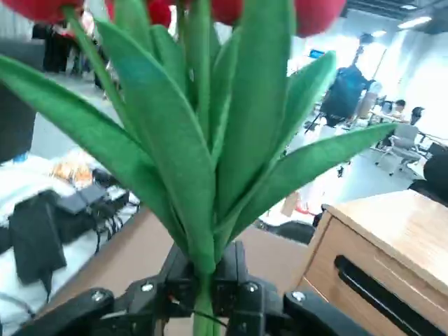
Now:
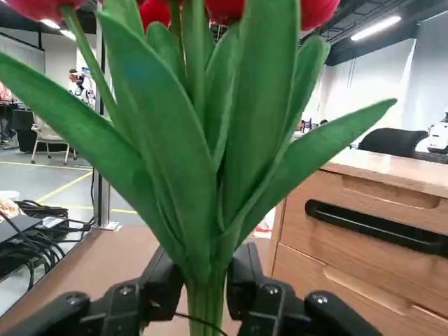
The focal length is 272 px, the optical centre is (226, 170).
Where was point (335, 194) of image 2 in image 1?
[365, 261]
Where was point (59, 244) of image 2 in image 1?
[119, 215]
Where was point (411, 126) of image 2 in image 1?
out of view
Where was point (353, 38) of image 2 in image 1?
out of view
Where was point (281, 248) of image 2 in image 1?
[304, 281]
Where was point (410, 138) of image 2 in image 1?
out of view
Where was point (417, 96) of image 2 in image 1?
out of view
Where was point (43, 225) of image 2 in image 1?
[109, 195]
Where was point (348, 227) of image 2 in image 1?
[367, 300]
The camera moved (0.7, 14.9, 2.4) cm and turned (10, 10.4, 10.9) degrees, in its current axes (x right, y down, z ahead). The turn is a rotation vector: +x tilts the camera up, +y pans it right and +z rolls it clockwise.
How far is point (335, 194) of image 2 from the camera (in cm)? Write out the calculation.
In image 1: (365, 261)
Lens distortion: small
Corrected for the turn = (365, 261) rotated by (-10, -10.4, -10.9) degrees = (333, 284)
Disparity in y = 284 - 194 = 90 px
Pixels from centre = 284 - 170 = 114 px
Depth = (focal length × move down - pixels from centre × move ahead) / disparity = (272 × 14.9 - 114 × 2.4) / 90 = (4052.8 - 273.6) / 90 = 3779.2 / 90 = 42.0 cm
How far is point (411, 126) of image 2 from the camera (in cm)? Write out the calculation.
In image 1: out of view, so can't triangulate
Depth by eye ≈ 451.1 cm
